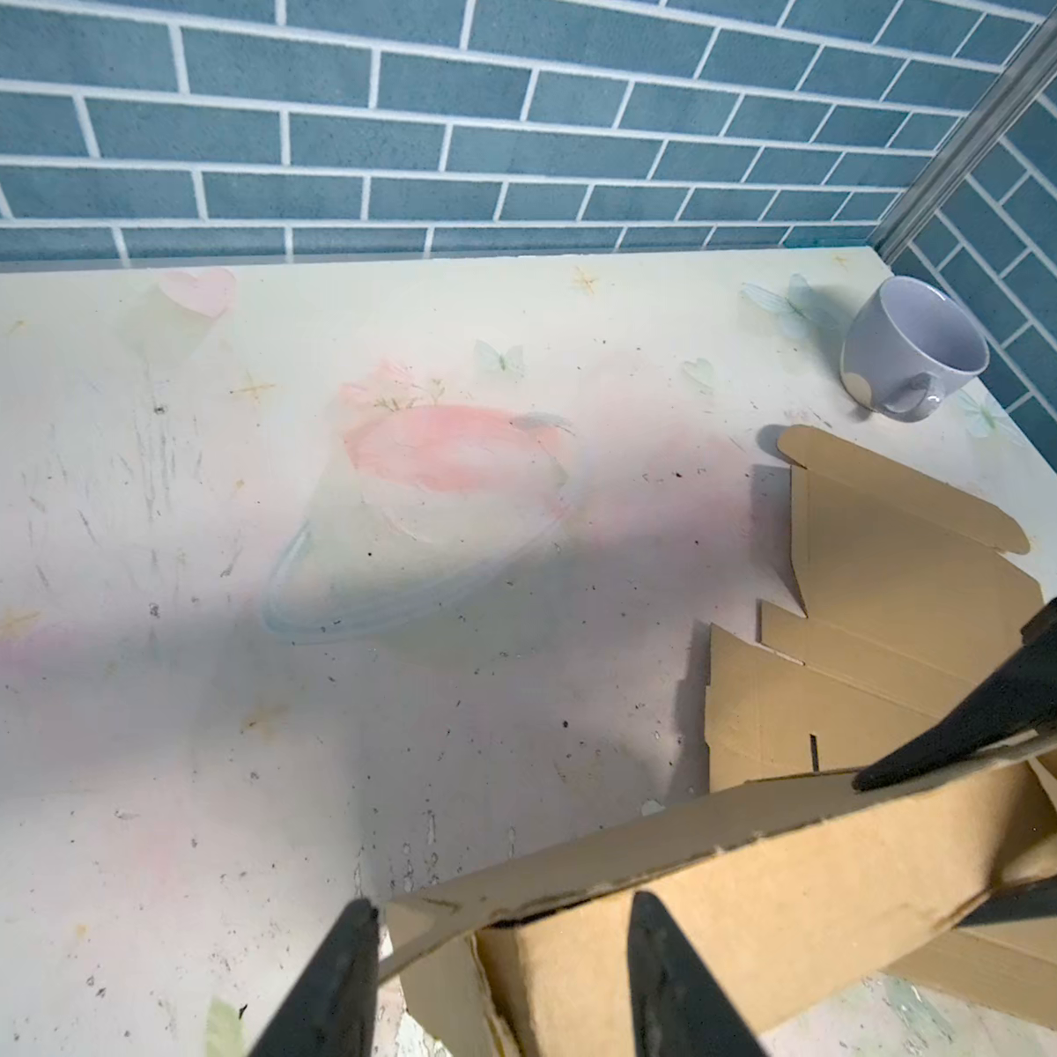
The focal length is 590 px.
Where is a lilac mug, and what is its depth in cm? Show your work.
Pixel: (893, 350)
Opposite edges: (867, 407), (953, 301)
Size in pixels = sqrt((953 - 867)**2 + (407 - 301)**2) = 136 px
Physical size ~ 12.9 cm
Distance from the camera = focal length * physical size / size in pixels = 590 * 12.9 / 136 = 56.0 cm
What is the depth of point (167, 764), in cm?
30.5
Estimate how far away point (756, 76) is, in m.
0.538
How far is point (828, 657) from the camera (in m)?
0.445
